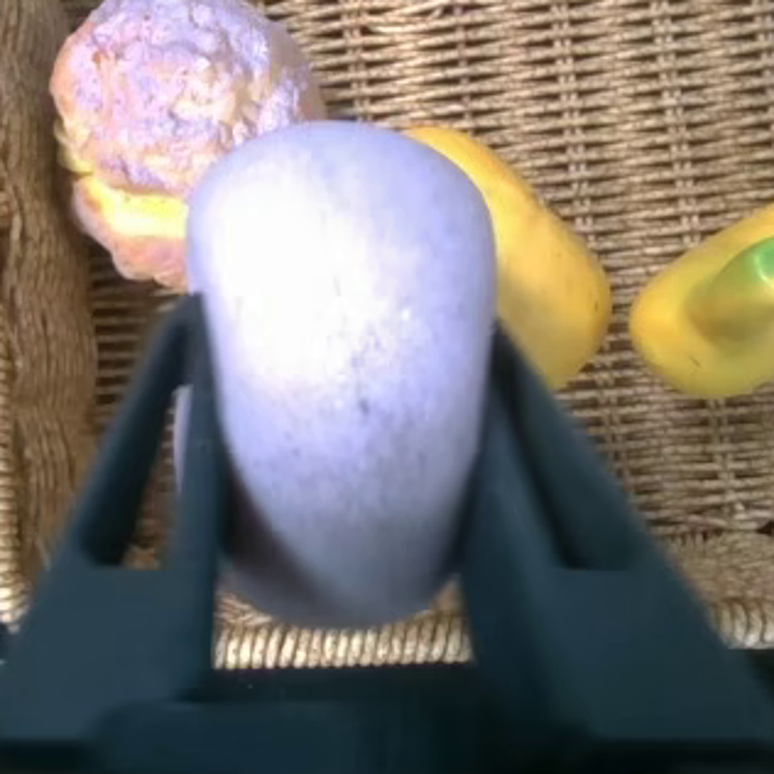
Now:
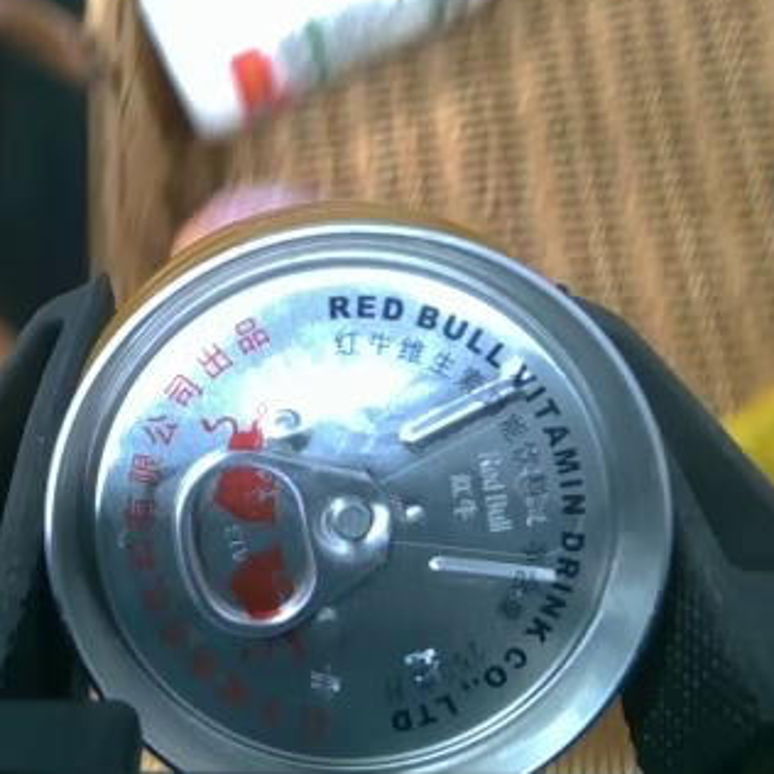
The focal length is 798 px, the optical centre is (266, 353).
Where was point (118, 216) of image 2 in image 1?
out of view
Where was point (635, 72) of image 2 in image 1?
out of view
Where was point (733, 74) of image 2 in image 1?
out of view
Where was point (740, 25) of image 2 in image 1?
out of view
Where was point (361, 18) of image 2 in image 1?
out of view
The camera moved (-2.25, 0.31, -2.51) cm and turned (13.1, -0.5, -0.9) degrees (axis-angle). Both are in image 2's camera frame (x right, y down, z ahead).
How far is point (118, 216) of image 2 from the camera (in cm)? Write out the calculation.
Same point in image 1: out of view, so can't triangulate
Estimated depth ≈ 22.6 cm
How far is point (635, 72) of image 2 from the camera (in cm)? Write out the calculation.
Same point in image 1: out of view, so can't triangulate
Estimated depth ≈ 28.5 cm
